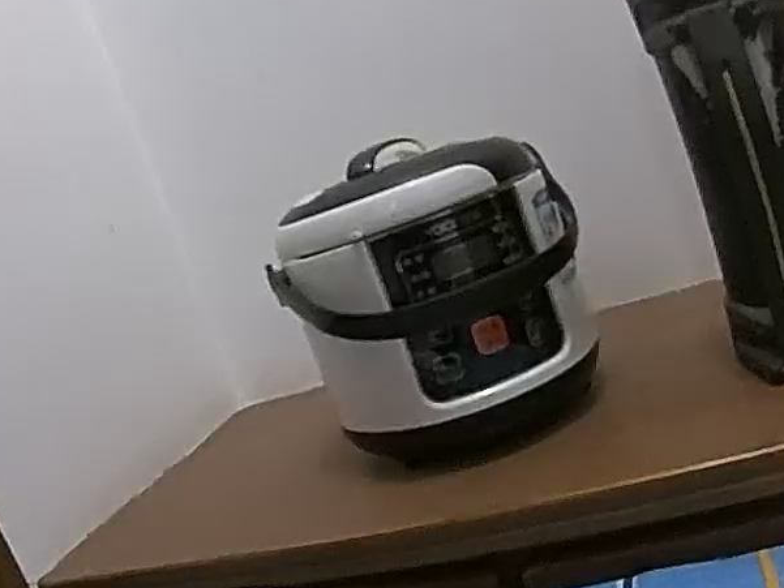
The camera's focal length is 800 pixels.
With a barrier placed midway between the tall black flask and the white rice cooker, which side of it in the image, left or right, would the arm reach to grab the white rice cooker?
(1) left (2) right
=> (1) left
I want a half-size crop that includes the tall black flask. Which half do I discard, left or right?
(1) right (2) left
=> (2) left
